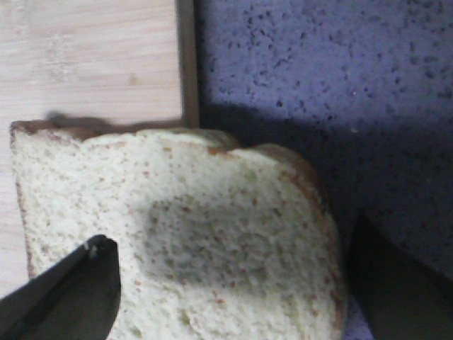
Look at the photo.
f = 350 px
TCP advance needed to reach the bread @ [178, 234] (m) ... 0.024
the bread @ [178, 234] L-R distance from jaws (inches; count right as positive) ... -0.9
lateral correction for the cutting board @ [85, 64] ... left
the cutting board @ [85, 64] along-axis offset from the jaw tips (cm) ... 6.7
